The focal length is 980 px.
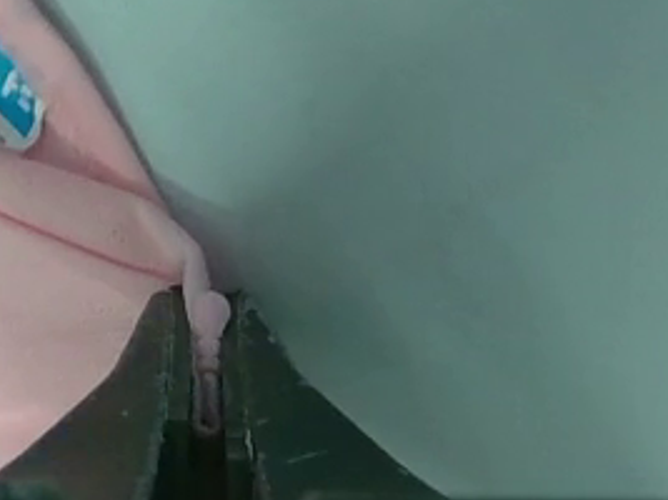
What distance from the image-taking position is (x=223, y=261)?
14.7 cm

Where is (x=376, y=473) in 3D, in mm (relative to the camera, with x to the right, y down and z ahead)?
(3, 18, 83)

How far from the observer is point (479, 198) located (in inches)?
4.95

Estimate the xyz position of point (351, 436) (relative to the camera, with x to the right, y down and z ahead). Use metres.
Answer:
(0.001, 0.017, 0.092)

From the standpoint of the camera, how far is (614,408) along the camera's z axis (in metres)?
0.128

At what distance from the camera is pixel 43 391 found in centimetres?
17.4

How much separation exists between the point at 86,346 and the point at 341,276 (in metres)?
0.053

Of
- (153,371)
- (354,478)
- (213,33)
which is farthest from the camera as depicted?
(213,33)

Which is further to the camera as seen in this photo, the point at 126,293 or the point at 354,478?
the point at 126,293

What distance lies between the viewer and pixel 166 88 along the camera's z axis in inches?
5.54

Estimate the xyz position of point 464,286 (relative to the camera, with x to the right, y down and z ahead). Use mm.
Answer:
(17, 5, 131)

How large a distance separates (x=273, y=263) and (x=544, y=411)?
4.2 cm

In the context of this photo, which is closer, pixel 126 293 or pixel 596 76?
pixel 596 76

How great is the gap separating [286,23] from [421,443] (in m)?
0.062

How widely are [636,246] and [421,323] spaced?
0.101 ft

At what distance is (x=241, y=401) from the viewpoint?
10.0cm

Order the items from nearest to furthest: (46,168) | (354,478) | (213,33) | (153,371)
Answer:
(354,478) → (153,371) → (213,33) → (46,168)

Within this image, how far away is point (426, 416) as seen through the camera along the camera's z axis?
0.465ft

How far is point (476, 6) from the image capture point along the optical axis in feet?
0.384

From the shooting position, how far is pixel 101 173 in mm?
152

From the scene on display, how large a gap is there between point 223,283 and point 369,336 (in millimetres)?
24
